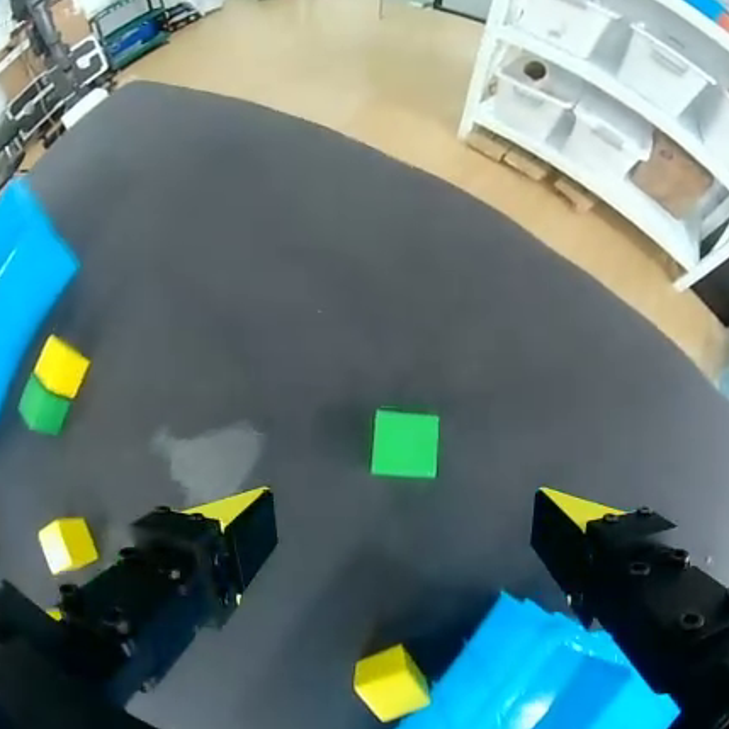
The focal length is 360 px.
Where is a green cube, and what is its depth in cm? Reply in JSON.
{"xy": [406, 442], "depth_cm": 16.1}
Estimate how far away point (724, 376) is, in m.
1.087
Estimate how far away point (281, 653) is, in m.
0.147
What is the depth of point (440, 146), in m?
1.236
